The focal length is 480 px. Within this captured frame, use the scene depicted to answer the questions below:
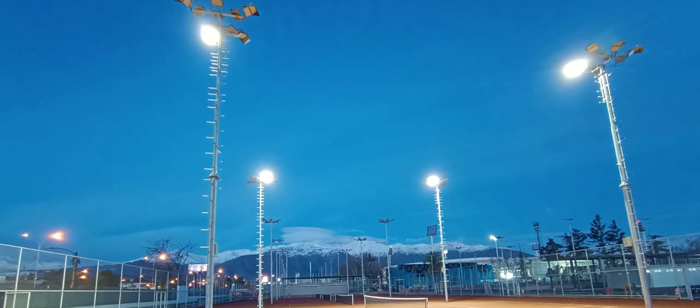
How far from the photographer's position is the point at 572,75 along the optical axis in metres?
14.5

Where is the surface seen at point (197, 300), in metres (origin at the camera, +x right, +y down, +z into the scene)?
(-15.71, 15.09, 49.00)

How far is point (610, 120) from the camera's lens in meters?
14.0

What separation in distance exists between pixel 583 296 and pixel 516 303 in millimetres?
9627

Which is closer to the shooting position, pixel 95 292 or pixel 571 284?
pixel 95 292

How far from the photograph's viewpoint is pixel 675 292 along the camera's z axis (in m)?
30.4

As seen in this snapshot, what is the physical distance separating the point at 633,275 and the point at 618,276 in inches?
81.7

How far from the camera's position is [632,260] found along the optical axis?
39531 millimetres

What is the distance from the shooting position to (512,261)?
46562 mm

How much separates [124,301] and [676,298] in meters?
32.6

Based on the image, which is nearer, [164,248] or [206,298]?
[206,298]

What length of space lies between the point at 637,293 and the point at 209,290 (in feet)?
107

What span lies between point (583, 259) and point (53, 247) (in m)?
46.8

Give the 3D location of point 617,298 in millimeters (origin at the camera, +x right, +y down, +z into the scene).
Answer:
(18625, 10080, 33219)

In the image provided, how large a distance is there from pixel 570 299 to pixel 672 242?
25.5ft

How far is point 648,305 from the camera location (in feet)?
40.5

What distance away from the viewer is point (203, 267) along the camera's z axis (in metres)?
50.4

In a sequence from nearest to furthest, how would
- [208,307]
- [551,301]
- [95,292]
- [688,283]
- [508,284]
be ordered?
[208,307], [95,292], [688,283], [551,301], [508,284]

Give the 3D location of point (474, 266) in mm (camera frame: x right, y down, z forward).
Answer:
(16857, 15159, 64312)

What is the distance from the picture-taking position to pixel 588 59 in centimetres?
1434

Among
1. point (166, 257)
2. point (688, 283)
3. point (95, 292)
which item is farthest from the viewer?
point (166, 257)

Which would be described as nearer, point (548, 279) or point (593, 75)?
point (593, 75)

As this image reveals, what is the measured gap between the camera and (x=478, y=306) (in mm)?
28953
